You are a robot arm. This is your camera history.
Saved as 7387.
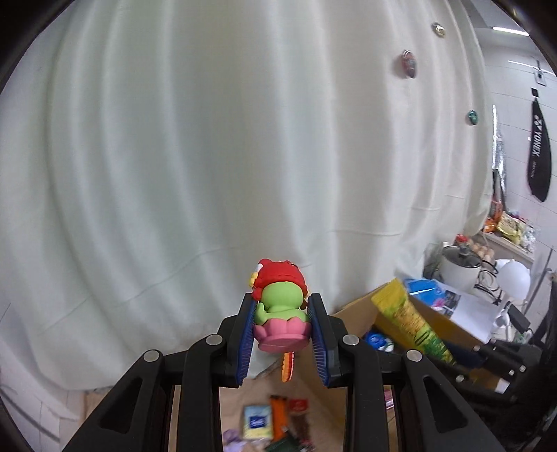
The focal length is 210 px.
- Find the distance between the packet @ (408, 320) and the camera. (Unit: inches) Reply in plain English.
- Along the camera's viewing axis, the packet @ (408, 320) is 6.7 inches out.
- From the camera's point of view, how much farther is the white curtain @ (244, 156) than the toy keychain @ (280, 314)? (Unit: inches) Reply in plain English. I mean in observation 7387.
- The white curtain @ (244, 156) is more remote from the camera than the toy keychain @ (280, 314) by 5.9 inches.
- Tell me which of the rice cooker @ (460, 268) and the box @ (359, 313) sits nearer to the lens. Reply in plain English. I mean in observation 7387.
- Between the rice cooker @ (460, 268) and the box @ (359, 313), the one that comes first in depth is the box.
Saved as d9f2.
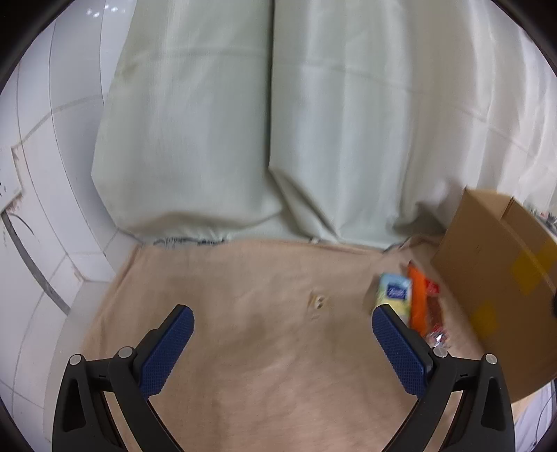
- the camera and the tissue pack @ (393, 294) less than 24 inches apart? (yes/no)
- Yes
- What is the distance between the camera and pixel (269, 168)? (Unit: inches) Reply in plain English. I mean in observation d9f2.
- Seen from the camera, pixel (269, 168) lies at a depth of 11.2 inches.
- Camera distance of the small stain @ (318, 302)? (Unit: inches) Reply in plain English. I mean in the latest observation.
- Seen from the camera, the small stain @ (318, 302) lies at a depth of 11.4 inches.
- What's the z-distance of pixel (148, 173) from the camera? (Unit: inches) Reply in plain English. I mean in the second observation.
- The estimated depth of pixel (148, 173) from the camera is 8.5 inches.
